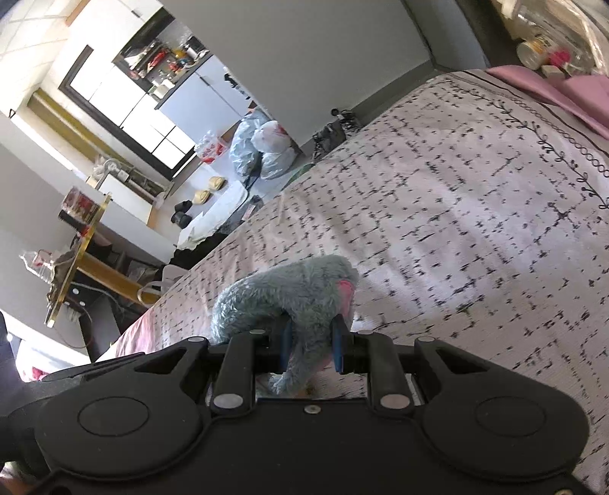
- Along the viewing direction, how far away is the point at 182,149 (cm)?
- 284.1 cm.
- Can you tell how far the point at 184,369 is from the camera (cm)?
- 7.0 cm.
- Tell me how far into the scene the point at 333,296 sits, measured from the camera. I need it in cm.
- 14.5 cm.
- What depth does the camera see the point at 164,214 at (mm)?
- 2575 mm.
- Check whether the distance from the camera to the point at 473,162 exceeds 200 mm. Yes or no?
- Yes.
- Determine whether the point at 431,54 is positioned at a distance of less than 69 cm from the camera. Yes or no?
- No.
